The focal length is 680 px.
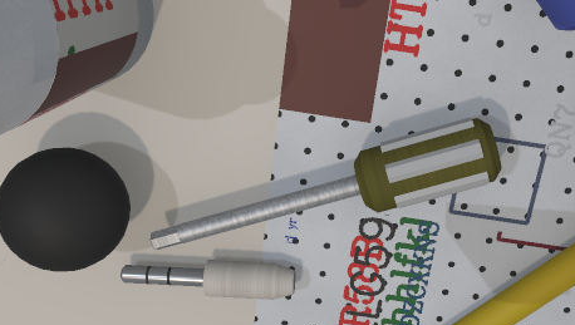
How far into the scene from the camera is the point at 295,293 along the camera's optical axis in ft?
0.811

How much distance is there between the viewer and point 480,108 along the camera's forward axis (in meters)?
0.219

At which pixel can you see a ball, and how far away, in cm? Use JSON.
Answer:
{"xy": [62, 210], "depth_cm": 20.7}

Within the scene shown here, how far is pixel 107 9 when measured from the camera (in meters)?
0.186

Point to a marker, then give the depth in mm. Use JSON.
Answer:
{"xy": [527, 295], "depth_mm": 225}

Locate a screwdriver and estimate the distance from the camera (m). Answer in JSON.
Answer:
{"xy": [376, 178], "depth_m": 0.209}

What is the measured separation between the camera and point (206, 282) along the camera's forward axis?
236mm

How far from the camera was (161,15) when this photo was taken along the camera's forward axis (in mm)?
224

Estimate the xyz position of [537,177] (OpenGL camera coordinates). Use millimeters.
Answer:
(85, -5, -224)

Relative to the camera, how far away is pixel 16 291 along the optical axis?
0.261 metres

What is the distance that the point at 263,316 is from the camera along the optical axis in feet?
0.826

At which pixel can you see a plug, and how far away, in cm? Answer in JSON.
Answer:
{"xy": [220, 279], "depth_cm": 23.5}

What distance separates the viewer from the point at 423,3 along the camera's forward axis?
212 mm
